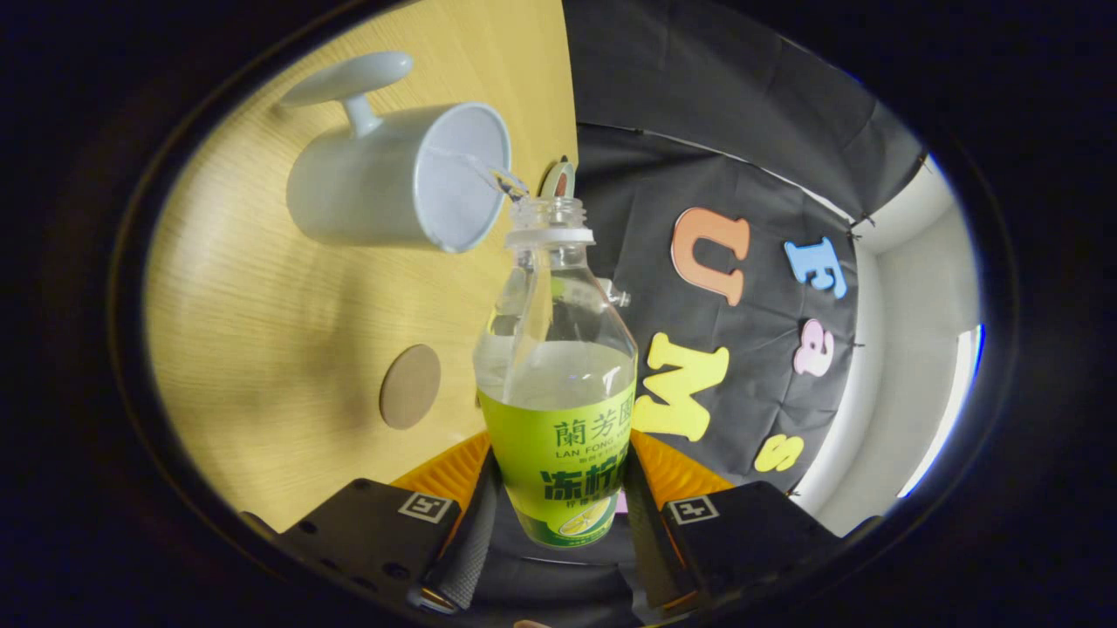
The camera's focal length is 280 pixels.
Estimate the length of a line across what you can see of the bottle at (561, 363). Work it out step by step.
Actual size ≈ 5.9 cm
Opposite edges: (477, 389), (632, 342)
Size in the image = √((632 − 477)² + (389 − 342)²) = 162 px
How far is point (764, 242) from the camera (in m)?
0.741
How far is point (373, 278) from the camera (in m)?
0.198
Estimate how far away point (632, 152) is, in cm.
74.1
